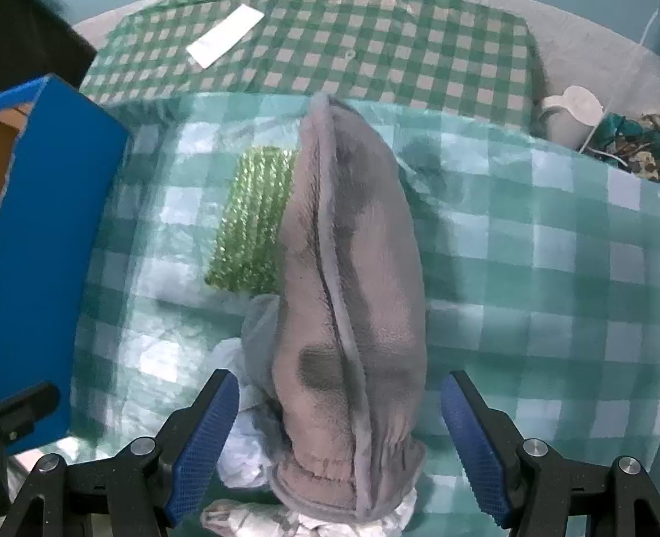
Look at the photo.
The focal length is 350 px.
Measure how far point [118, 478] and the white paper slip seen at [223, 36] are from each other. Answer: roughly 88.4 centimetres
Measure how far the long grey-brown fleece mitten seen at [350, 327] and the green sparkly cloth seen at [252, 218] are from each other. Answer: roughly 11.7 centimetres
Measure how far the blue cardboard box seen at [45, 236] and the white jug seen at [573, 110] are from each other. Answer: roughly 97.3 centimetres
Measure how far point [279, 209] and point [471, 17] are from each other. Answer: roughly 69.8 centimetres
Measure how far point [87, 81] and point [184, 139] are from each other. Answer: roughly 87.0 centimetres
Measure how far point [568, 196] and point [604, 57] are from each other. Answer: roughly 77.4 centimetres
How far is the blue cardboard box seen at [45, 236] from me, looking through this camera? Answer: roughly 20.7 centimetres
